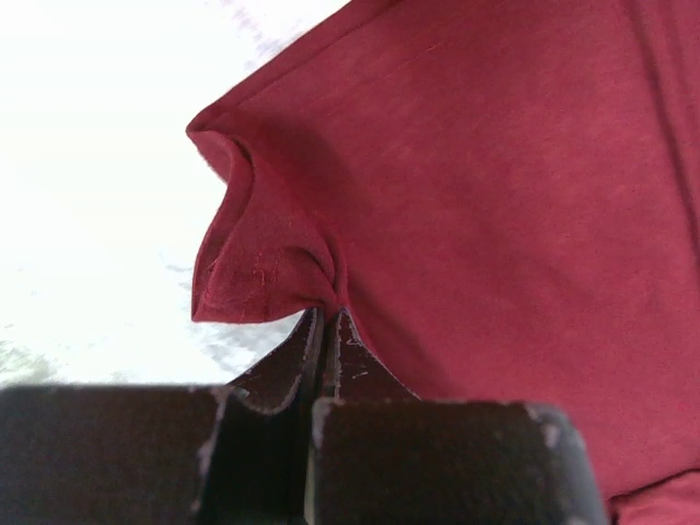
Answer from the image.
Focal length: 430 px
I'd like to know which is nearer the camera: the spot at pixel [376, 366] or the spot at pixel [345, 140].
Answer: The nearer one is the spot at pixel [376, 366].
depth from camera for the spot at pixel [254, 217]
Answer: 15 centimetres.
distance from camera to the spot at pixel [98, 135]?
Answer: Close to 16 centimetres.
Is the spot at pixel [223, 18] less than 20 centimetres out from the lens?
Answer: yes
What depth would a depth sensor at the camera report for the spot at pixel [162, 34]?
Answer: Roughly 15 centimetres from the viewpoint.
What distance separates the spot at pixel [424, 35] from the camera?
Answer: Close to 16 centimetres.
